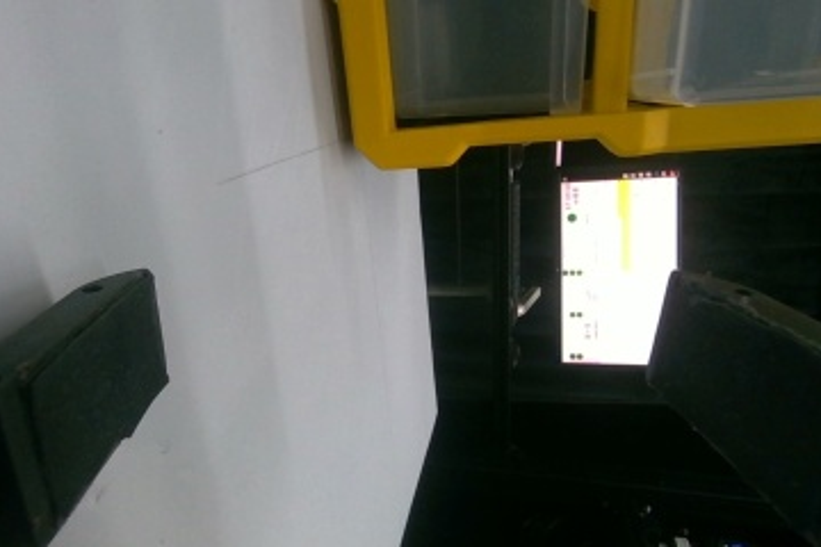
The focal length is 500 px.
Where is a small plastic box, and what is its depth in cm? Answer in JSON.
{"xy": [486, 53], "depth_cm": 20.5}
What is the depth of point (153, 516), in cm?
11.6
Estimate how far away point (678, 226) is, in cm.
154.3
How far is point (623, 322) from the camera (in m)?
1.589
